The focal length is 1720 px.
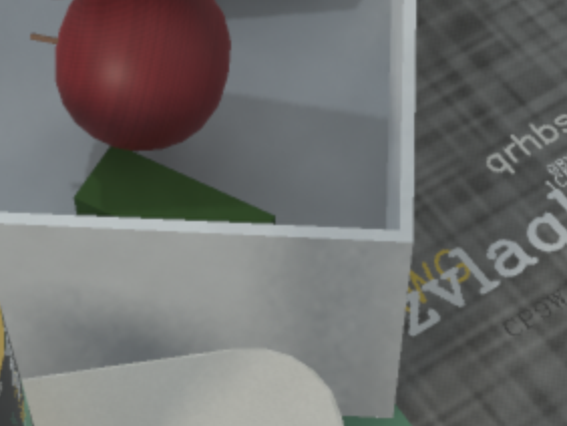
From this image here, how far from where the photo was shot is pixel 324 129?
681mm

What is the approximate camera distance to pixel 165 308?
1.834 feet

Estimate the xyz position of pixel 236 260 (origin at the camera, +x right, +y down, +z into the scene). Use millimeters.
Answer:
(-15, 15, 531)

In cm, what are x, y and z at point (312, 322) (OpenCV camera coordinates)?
(0.9, 3.6, 56.1)

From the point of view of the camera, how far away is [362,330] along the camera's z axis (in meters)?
0.564

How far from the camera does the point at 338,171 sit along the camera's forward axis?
0.670m

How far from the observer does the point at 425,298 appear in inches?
25.34

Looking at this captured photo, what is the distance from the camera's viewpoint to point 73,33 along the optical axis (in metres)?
0.610

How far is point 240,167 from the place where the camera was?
671 millimetres

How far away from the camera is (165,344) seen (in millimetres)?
580

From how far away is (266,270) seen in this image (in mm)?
535
